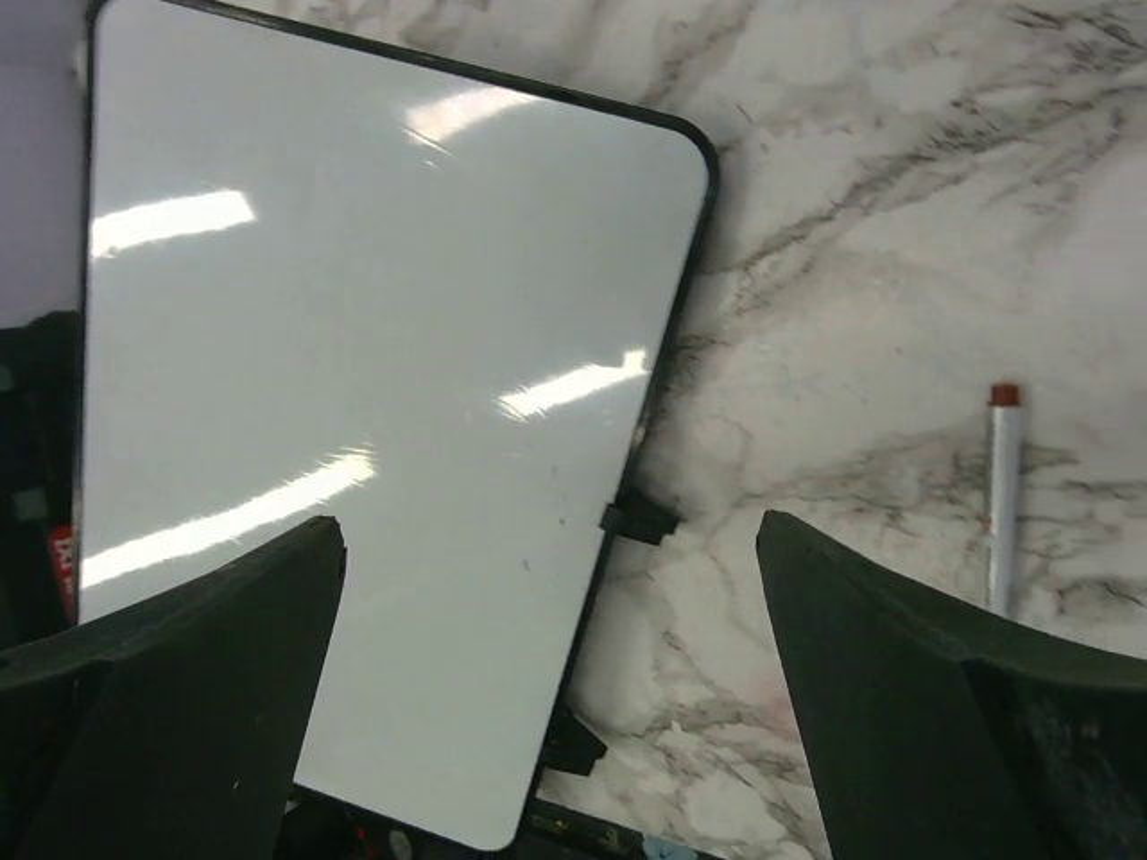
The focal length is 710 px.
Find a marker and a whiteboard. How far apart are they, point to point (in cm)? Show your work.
Marker: at (1006, 416), depth ≈ 25.6 cm
Whiteboard: at (384, 269), depth ≈ 33.0 cm
Offset across the image ≈ 25.8 cm
Depth offset = 33.0 - 25.6 = 7.4 cm
Straight-line distance = √(offset across the image² + depth offset²) = √(25.8² + 7.4²) = 26.8 cm
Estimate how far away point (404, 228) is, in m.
0.323
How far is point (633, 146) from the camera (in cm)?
29.7
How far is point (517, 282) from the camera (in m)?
0.321
